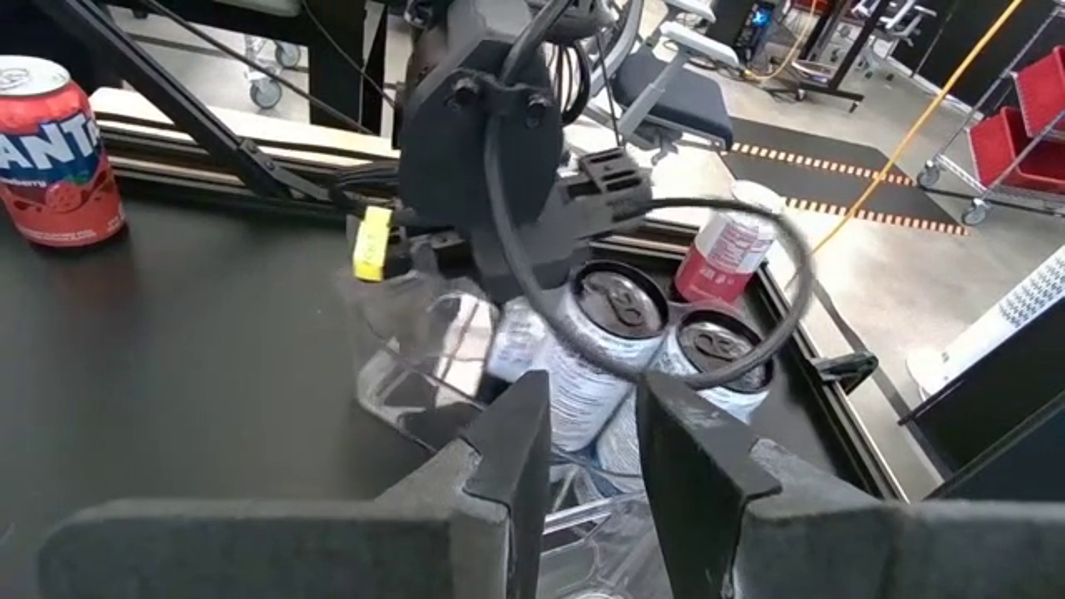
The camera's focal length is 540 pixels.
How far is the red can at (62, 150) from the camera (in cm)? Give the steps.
True size ≈ 12.8 cm
Endpoints: (62, 67), (62, 245)
Size in pixels = 245 - 67 = 178 px
Distance = focal length · true size / size in pixels = 540 · 12.8 / 178 = 38.8 cm
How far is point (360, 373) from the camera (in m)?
0.40
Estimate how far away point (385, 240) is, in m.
0.30
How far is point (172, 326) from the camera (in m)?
0.39
